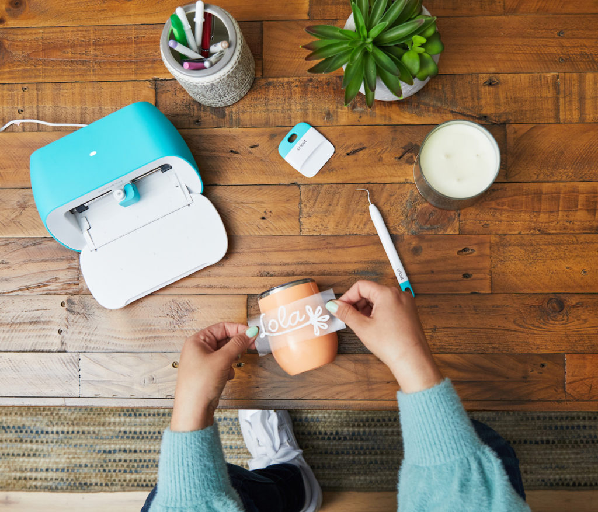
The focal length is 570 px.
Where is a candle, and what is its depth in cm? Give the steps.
Position in the image: (456, 164)
Opposite edges: (428, 201), (484, 128)
Apparent span = √((484 − 428)² + (201 − 128)²) = 92 px
Physical span ≈ 12.0 cm
Depth = focal length × physical span ÷ apparent span = 570 × 12.0 ÷ 92 = 74.3 cm
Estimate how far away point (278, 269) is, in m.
0.820
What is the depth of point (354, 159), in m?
0.822
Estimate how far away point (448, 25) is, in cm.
82.0
